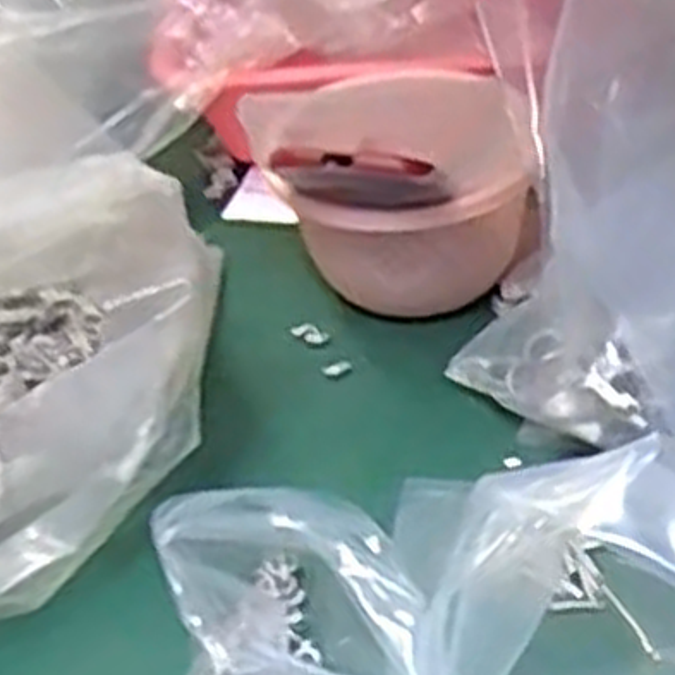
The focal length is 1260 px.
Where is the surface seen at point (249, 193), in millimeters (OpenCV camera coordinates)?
(-53, -90, 827)

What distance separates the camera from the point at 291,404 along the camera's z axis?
2.205ft

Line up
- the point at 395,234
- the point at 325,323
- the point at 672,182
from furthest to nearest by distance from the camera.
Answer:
the point at 325,323 → the point at 395,234 → the point at 672,182

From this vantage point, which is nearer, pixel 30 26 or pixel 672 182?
pixel 672 182

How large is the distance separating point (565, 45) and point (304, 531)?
0.220 metres

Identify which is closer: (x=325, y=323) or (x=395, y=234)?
(x=395, y=234)

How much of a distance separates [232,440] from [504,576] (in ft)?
0.896

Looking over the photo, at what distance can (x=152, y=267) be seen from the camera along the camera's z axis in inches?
21.93

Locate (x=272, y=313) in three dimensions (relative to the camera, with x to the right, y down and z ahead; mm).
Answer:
(-35, -12, 712)

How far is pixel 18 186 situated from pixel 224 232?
26.8 centimetres

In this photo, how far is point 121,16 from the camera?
746mm

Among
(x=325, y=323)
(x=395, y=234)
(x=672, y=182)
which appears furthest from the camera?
(x=325, y=323)

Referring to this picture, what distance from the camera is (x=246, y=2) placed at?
0.768 meters

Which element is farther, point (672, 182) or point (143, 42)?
point (143, 42)

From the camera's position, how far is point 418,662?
1.479 ft

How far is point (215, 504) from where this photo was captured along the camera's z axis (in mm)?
471

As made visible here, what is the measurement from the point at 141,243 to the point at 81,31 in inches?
8.82

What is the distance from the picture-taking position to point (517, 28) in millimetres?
655

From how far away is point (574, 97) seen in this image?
52.2cm

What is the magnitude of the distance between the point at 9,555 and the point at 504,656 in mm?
234

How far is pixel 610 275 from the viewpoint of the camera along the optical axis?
540 millimetres

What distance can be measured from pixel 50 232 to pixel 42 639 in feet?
0.584

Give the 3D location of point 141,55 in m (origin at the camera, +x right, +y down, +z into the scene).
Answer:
(-0.110, -0.161, 0.773)
